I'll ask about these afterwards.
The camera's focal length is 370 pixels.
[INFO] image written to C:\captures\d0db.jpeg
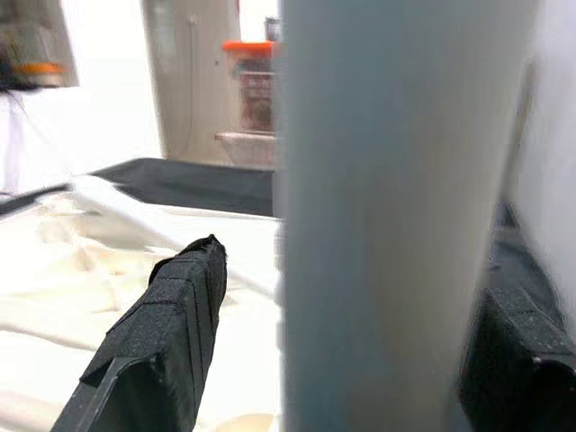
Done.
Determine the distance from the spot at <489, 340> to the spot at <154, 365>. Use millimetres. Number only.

61

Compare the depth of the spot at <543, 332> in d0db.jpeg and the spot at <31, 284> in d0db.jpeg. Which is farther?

spot at <31, 284> in d0db.jpeg

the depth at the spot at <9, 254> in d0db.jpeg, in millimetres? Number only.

430

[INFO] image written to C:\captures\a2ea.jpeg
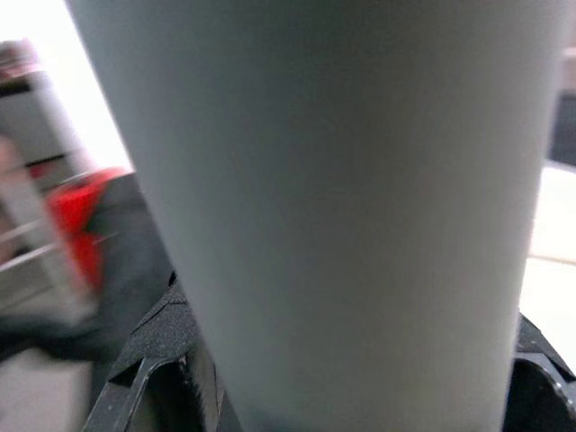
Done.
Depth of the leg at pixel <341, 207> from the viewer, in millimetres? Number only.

41

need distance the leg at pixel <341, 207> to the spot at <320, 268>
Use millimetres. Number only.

9

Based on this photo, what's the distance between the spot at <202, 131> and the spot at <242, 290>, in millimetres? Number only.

22

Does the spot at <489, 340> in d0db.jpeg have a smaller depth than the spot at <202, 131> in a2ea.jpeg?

No

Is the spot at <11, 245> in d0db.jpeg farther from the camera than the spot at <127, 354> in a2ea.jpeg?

Yes

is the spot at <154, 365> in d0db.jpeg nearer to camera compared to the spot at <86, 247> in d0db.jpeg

Yes

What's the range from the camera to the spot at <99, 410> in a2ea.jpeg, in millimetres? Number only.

56

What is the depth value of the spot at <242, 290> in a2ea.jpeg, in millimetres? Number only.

50

